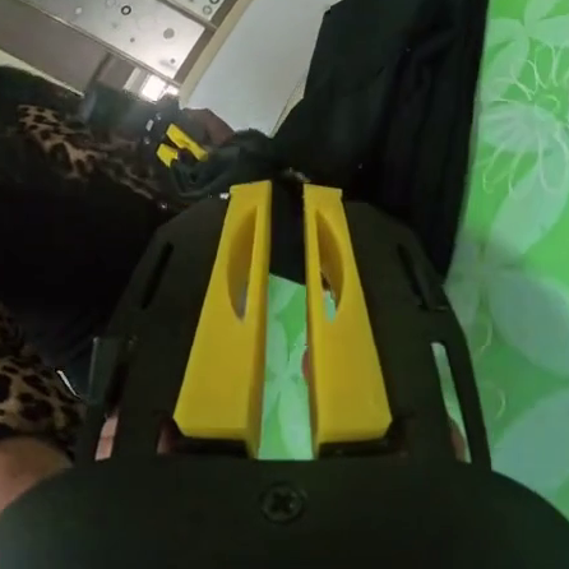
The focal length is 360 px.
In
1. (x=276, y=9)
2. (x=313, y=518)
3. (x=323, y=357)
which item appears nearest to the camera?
(x=313, y=518)

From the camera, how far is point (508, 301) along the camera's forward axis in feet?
0.457

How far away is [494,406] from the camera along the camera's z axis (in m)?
0.131

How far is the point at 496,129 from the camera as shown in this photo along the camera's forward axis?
169 mm

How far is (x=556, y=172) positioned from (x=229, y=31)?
7.344 ft

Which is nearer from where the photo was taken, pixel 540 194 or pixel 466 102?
pixel 540 194

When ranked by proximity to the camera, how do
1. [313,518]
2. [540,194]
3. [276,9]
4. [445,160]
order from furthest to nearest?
[276,9] → [445,160] → [540,194] → [313,518]

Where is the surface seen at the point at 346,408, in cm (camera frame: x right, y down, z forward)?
(1.2, 2.4, 6.7)

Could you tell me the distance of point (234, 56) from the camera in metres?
1.837

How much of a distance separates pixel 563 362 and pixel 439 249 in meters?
0.090

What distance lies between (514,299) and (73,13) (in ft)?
8.269

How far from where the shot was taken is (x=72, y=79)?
167.6cm

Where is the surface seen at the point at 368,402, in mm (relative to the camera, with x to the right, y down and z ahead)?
(16, 23, 68)

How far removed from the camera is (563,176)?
0.127 m

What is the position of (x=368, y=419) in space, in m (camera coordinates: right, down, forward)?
(0.016, 0.026, 0.065)

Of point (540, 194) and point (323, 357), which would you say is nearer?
point (323, 357)

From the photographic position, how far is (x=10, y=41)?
1.458 m

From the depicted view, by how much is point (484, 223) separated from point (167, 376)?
0.163m

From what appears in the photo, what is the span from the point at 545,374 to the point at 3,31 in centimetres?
273.1

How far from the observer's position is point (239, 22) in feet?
5.748

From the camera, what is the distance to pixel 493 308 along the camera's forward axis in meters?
0.146

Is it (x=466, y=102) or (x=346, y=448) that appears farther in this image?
(x=466, y=102)

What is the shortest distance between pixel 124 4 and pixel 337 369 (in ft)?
7.981
